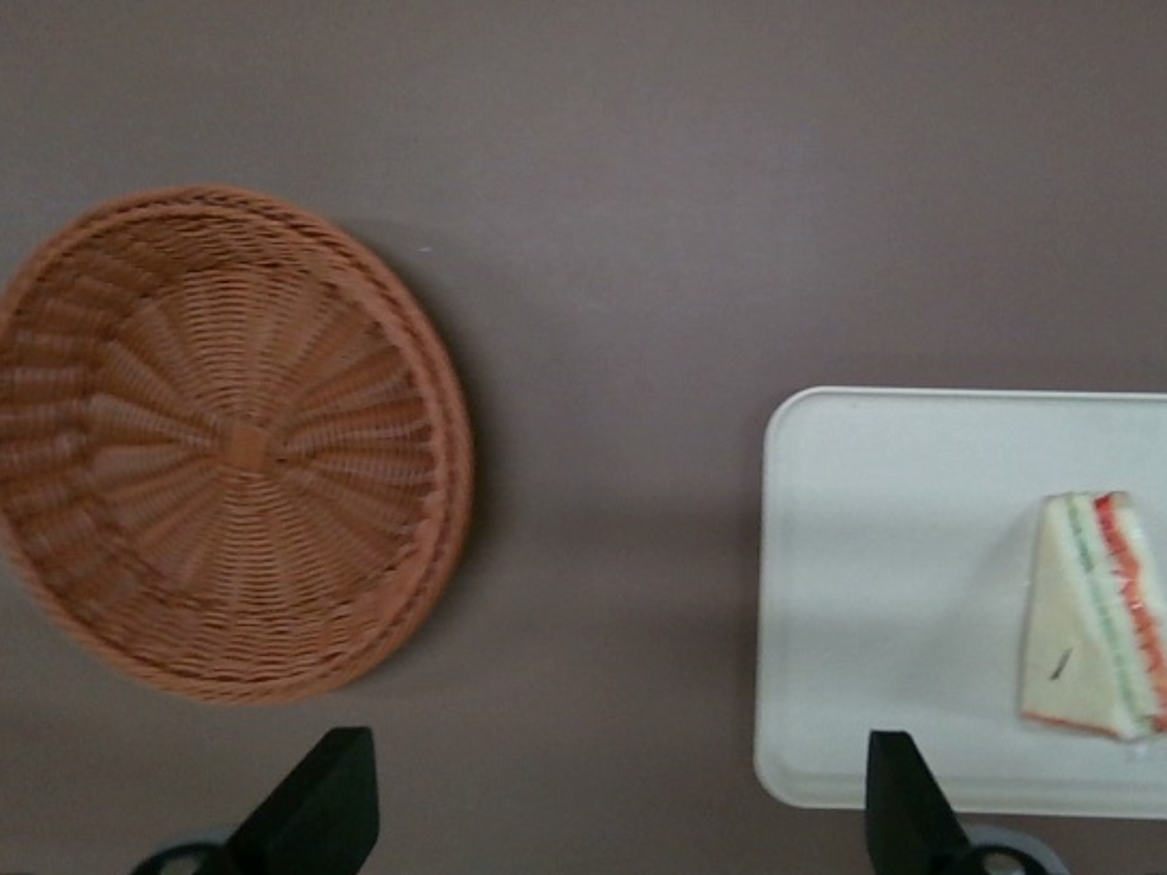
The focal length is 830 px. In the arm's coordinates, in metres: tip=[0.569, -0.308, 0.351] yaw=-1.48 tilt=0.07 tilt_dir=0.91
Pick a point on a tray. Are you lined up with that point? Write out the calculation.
Tray: pixel (878, 592)
Going straight down, the gripper lands at: (696, 490)
Gap right in the image ≈ 0.111 m
Gap up in the image ≈ -0.064 m
Image right, in the arm's axes = (cos(yaw), sin(yaw)) = (cos(-1.48), sin(-1.48)) = (0.091, -0.996)
Image up, in the arm's axes = (-sin(yaw), cos(yaw)) = (0.996, 0.091)
Move = gap right · image right + gap up · image up = 0.111 · (0.091, -0.996) + (-0.064) · (0.996, 0.091) = (-0.054, -0.116) m
New position = tip + move = (0.569, -0.308) + (-0.054, -0.116) = (0.515, -0.424) m
Distance to move = √((-0.054)² + (-0.116)²) = 0.128 m
Lined up (within 0.02 m)? 0.128 ≥ 0.02, so no
